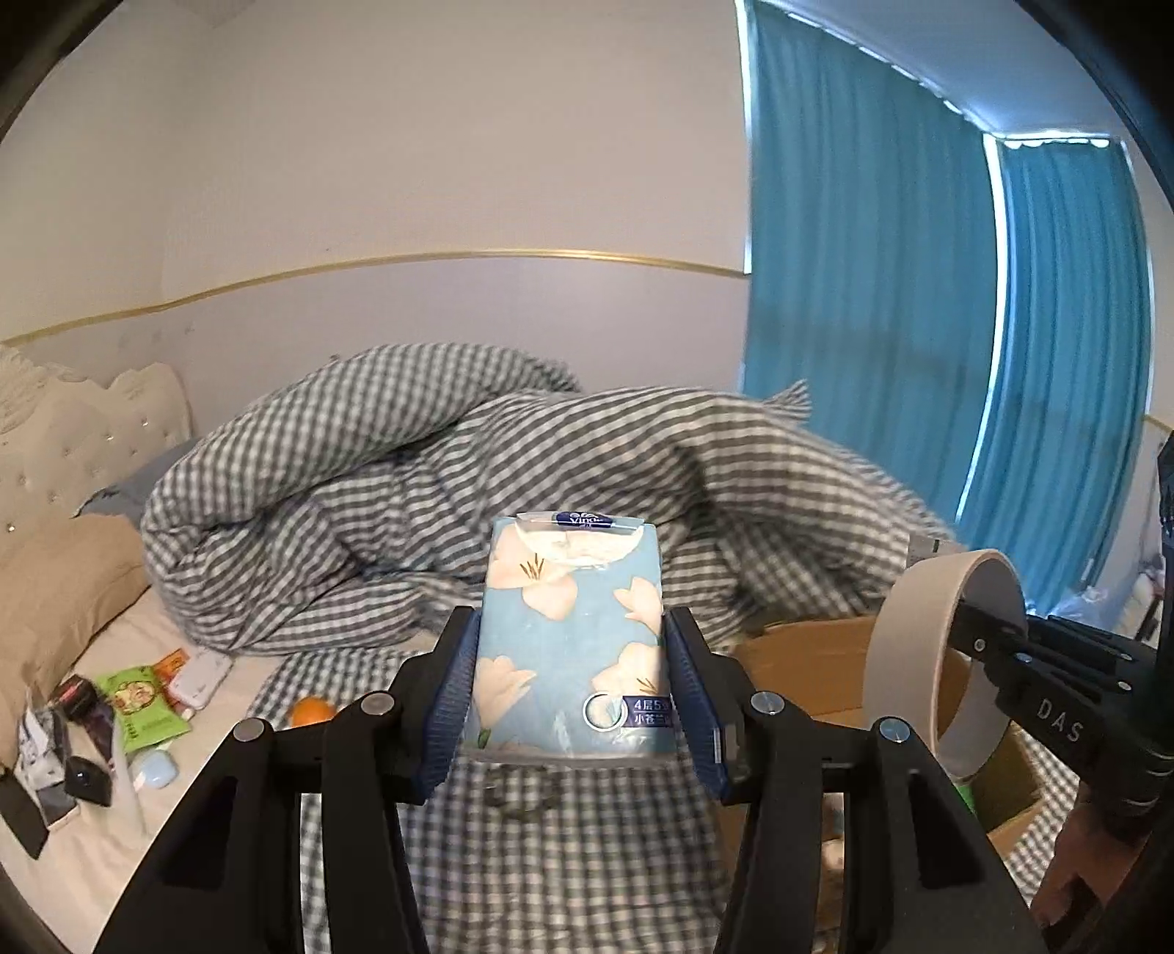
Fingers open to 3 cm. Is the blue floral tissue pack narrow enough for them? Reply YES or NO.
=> NO
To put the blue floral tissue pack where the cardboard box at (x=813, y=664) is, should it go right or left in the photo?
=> Right
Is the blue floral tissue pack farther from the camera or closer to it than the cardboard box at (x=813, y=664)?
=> Closer
